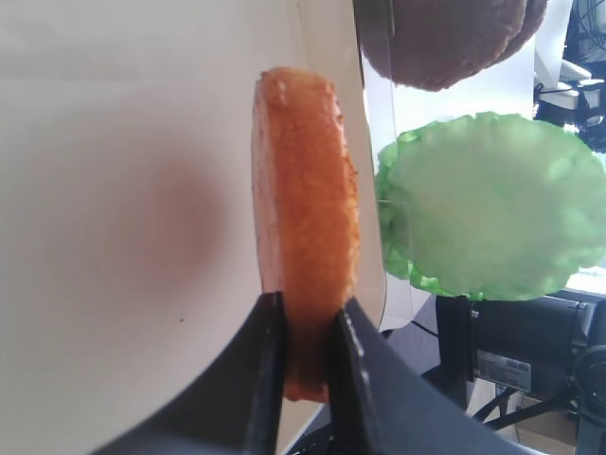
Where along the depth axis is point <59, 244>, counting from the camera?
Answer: 13.8 centimeters
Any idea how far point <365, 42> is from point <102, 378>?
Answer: 18.4 centimeters
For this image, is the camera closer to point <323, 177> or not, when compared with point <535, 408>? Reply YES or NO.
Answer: YES
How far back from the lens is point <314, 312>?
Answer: 10.0 centimeters
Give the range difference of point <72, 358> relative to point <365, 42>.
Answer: -8.5 centimeters
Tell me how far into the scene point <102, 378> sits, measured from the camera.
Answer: 15.4 centimeters
